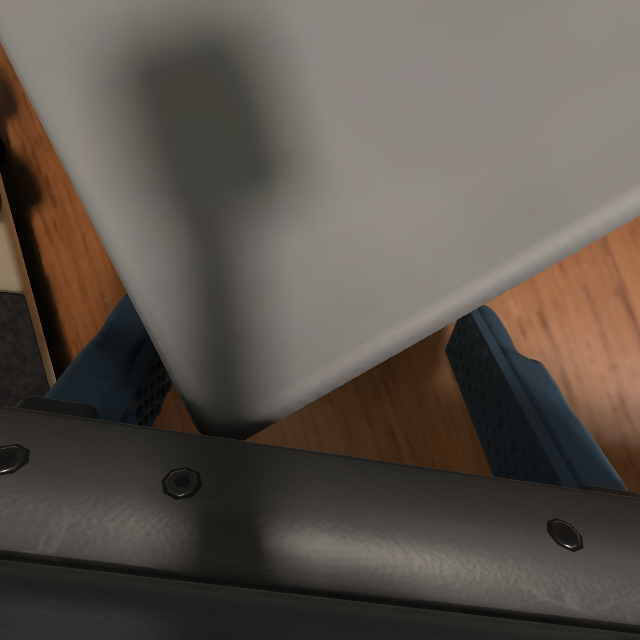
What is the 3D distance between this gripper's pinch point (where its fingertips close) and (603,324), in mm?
101

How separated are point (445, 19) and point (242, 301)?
5.2 cm

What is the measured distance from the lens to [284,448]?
0.066 meters

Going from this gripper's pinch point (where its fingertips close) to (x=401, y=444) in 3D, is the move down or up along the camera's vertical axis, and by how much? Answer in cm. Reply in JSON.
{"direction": "down", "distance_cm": 5.4}

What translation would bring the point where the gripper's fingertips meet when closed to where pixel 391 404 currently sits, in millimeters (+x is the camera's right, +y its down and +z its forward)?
(24, 38, 33)

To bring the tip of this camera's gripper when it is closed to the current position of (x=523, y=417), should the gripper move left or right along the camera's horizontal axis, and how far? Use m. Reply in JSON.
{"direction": "right", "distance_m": 0.042}

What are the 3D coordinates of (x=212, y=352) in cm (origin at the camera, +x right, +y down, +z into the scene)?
(-1.7, 0.5, 7.4)

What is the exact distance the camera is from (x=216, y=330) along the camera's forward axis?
0.244 feet

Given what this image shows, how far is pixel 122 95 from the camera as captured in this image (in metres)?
0.080

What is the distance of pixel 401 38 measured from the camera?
7.0 cm

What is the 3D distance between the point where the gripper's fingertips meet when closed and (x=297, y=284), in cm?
8.1

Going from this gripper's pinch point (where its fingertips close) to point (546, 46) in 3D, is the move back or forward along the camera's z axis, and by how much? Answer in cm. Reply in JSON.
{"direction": "back", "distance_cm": 8.7}

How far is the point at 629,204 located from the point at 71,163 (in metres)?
0.087

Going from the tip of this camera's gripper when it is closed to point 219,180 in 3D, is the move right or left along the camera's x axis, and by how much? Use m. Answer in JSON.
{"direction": "left", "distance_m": 0.021}

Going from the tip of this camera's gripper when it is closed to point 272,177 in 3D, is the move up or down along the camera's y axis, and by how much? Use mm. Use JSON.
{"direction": "up", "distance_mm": 18}

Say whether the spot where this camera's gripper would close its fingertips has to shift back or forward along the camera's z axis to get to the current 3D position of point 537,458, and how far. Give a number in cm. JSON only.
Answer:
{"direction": "back", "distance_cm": 5.5}

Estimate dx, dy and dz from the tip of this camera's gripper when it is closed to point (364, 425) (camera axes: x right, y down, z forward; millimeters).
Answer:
(14, 47, 35)

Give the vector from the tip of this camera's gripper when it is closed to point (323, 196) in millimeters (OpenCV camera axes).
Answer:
(-4, -14, -81)

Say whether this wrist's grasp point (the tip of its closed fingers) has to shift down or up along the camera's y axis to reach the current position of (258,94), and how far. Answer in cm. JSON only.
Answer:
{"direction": "up", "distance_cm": 3.1}

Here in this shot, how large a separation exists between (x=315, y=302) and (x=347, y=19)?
44 mm
